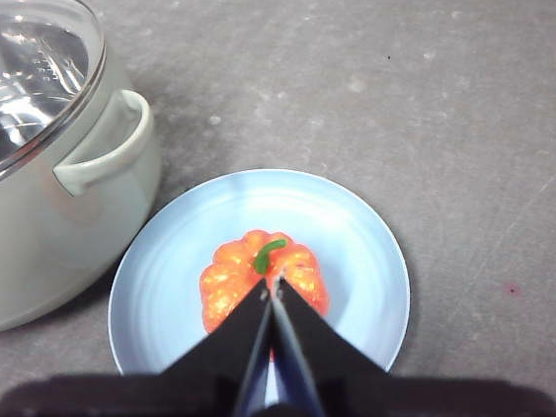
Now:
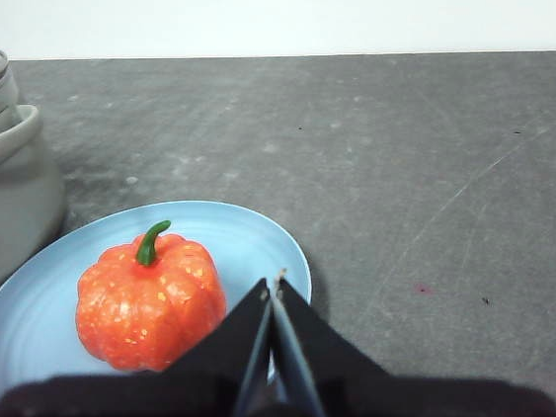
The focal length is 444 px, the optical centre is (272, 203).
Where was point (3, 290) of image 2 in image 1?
[125, 262]
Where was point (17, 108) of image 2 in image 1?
[123, 92]
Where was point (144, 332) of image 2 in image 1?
hidden
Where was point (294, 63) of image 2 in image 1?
out of view
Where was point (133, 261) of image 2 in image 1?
[249, 266]
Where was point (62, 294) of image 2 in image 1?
[172, 260]
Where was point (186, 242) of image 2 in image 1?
[296, 250]
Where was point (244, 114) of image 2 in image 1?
[325, 29]
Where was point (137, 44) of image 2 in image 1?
out of view
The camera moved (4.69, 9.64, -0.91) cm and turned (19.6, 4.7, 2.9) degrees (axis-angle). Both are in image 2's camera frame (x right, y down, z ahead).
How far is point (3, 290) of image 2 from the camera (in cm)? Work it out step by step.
Same point in image 1: (125, 262)
Lens distortion: small
Without the rotation = (125, 262) rotated by (-19.6, -4.7, -2.9) degrees = (70, 446)
Parallax in y = 446 - 290 = 156 px
Pixels from centre = 446 - 203 = 243 px
Depth = (focal length * move down - pixels from centre * move ahead) / parallax = (444 * 9.64 - 243 * (-0.91)) / 156 = (4280.16 - (-221.13)) / 156 = 4501.29 / 156 = 28.9 cm
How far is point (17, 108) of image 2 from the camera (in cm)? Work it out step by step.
Same point in image 1: (123, 92)
Lens distortion: small
Without the rotation = (123, 92) rotated by (-19.6, -4.7, -2.9) degrees = (83, 254)
Parallax in y = 254 - 108 = 146 px
Pixels from centre = 254 - 203 = 51 px
Depth = (focal length * move down - pixels from centre * move ahead) / parallax = (444 * 9.64 - 51 * (-0.91)) / 146 = (4280.16 - (-46.41)) / 146 = 4326.57 / 146 = 29.6 cm
